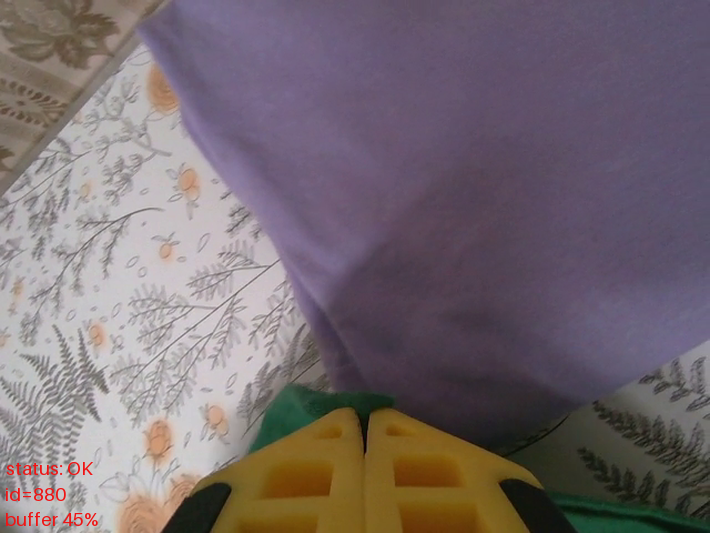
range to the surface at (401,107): 5.7 inches.
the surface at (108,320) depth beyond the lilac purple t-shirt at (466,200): 5.1 inches.
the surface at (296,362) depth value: 8.1 inches.
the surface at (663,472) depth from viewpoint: 5.6 inches.
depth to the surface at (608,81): 4.5 inches.
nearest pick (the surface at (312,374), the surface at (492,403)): The surface at (492,403).
